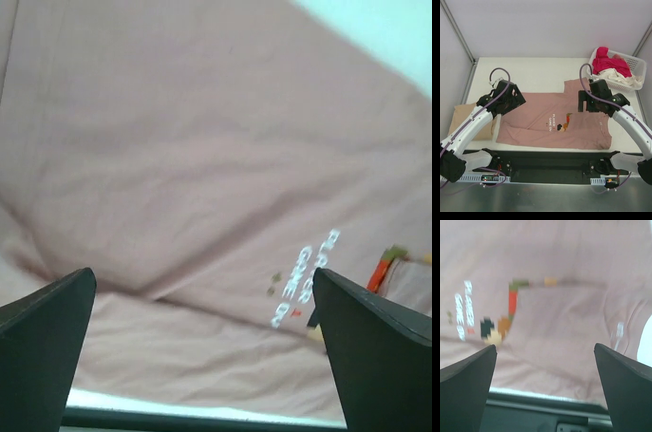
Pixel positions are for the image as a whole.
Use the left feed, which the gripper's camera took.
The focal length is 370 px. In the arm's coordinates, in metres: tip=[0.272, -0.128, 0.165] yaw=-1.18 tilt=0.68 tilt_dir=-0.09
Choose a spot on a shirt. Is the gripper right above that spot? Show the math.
Shirt: pixel (185, 161)
Spot straight below the gripper: (134, 201)
Gap right in the image ≈ 0.043 m
Gap up in the image ≈ 0.028 m
Image right, in the arm's axes = (cos(yaw), sin(yaw)) = (cos(-1.18), sin(-1.18)) = (0.381, -0.925)
Image up, in the arm's axes = (-sin(yaw), cos(yaw)) = (0.925, 0.381)
Move = gap right × image right + gap up × image up = 0.043 × (0.381, -0.925) + 0.028 × (0.925, 0.381) = (0.042, -0.029) m
New position = tip + move = (0.272, -0.128) + (0.042, -0.029) = (0.314, -0.157) m
Length of the move = √(0.042² + (-0.029)²) = 0.051 m
Lined up (within 0.02 m)? 0.051 ≥ 0.02, so no
